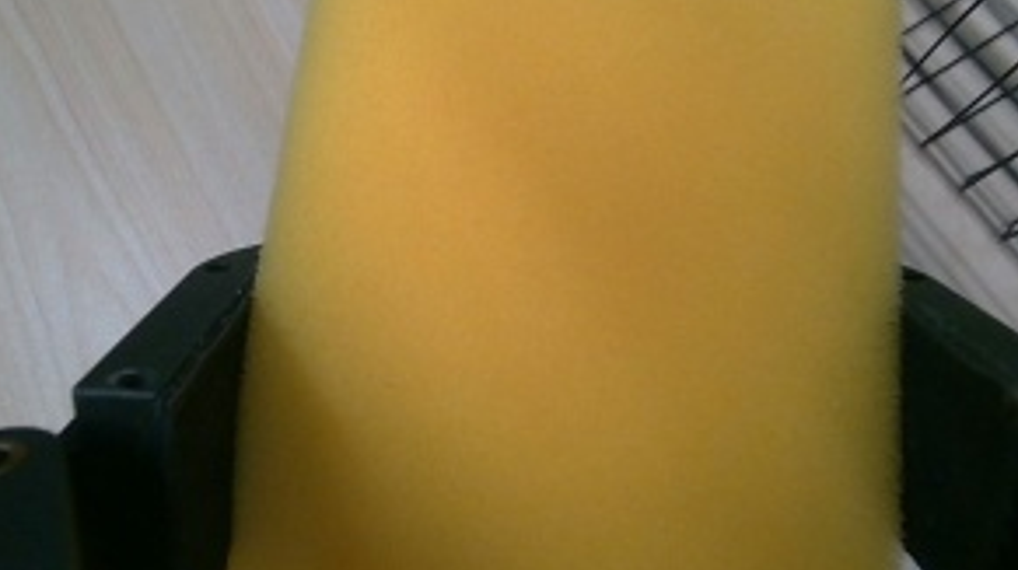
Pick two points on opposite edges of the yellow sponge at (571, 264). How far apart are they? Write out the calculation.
Physical size ≈ 6.8 cm
Endpoints: (260, 264), (897, 264)
Size in the image = 897 - 260 = 637 px
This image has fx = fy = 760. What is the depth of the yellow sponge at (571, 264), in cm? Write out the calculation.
Depth = focal length · physical size / size in the image = 760 · 6.8 / 637 = 8.1 cm
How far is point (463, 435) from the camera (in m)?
0.078
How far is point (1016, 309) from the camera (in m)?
0.165
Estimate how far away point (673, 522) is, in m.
0.076
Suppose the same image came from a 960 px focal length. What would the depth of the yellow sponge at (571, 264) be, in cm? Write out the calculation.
Depth = focal length · physical size / size in the image = 960 · 6.8 / 637 = 10.2 cm
